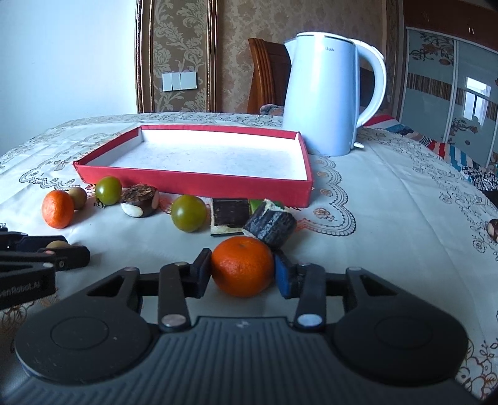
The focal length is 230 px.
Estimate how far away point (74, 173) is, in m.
0.32
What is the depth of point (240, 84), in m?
1.23
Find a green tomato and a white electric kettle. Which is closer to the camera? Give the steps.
Green tomato: at (189, 212), depth ≈ 20.1 cm
White electric kettle: at (322, 99), depth ≈ 36.9 cm
Depths: 20.1 < 36.9
Answer: green tomato
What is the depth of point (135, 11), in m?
0.71
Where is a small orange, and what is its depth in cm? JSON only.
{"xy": [58, 206], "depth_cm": 18.7}
